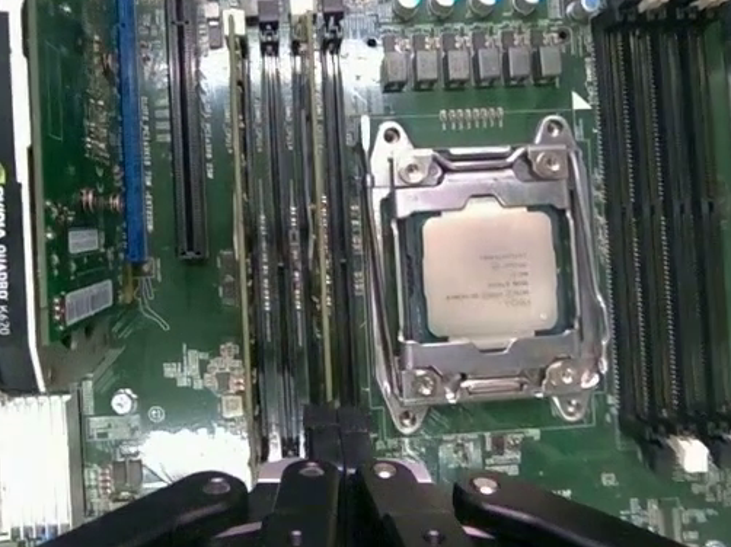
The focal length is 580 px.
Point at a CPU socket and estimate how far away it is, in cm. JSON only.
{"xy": [488, 312], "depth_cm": 18.6}
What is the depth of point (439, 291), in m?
0.186
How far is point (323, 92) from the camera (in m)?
0.192
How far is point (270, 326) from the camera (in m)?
0.189
